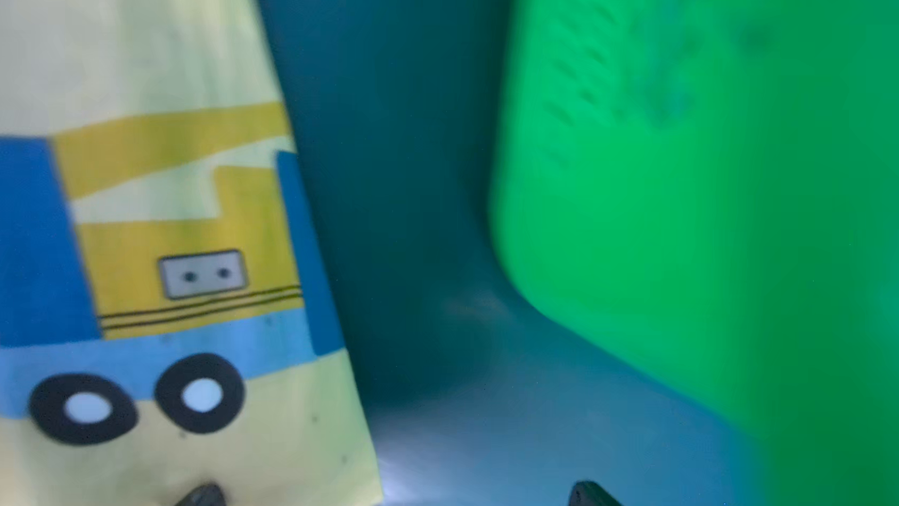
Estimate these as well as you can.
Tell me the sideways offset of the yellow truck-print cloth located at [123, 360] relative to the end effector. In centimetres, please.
left: 6.6 centimeters
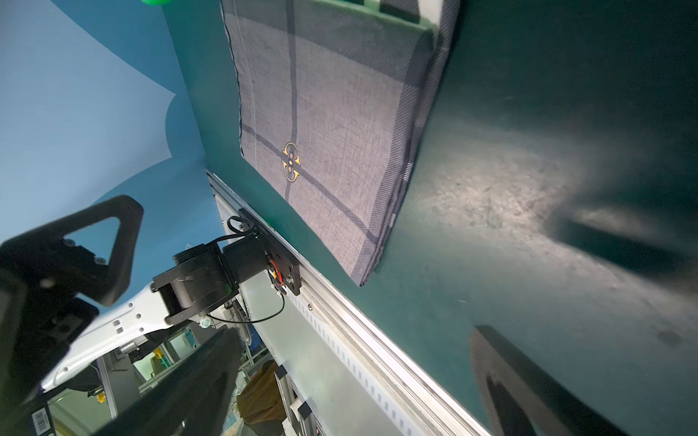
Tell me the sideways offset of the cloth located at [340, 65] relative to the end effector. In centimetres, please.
left: 0.6 centimeters
